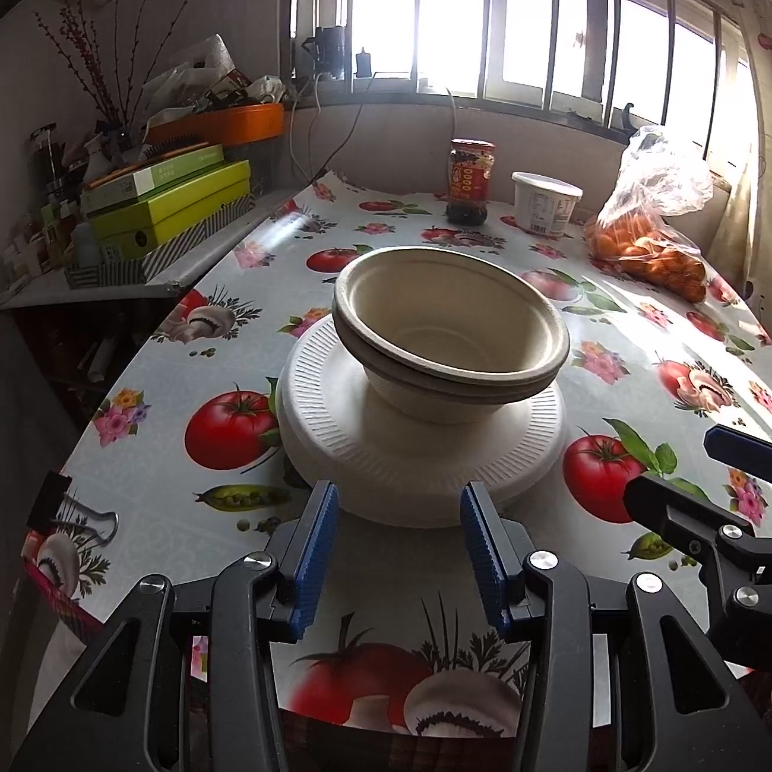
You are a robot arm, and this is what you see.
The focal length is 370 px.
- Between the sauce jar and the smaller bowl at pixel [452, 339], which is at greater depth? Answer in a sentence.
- Comparing how far the sauce jar and the smaller bowl at pixel [452, 339] are from the camera, the farther is the sauce jar.
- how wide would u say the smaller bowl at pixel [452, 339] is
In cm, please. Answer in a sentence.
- The true width of the smaller bowl at pixel [452, 339] is 11.3 centimeters.
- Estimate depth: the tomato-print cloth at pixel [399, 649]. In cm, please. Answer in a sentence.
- The estimated depth of the tomato-print cloth at pixel [399, 649] from the camera is 13.4 centimeters.
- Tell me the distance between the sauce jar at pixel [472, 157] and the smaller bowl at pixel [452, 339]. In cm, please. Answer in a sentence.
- Measured in 3D, the distance from the sauce jar at pixel [472, 157] to the smaller bowl at pixel [452, 339] is 37.0 centimeters.
